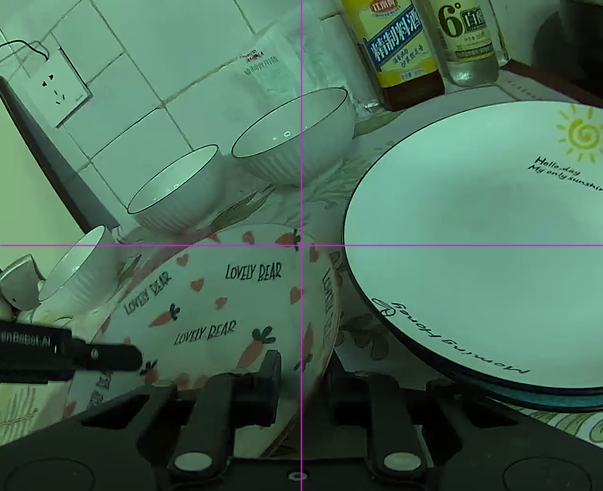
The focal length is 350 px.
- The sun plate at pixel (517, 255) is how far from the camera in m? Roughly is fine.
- Estimated at 0.15 m.
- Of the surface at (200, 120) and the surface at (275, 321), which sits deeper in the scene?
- I think the surface at (200, 120).
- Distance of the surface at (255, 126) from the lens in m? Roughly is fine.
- Estimated at 0.36 m.
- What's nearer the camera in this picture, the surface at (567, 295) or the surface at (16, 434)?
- The surface at (567, 295), it seems.
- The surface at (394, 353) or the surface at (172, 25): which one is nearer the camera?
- The surface at (394, 353) is the nearer one.
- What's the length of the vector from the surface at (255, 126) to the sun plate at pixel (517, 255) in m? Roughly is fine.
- That's roughly 0.29 m.
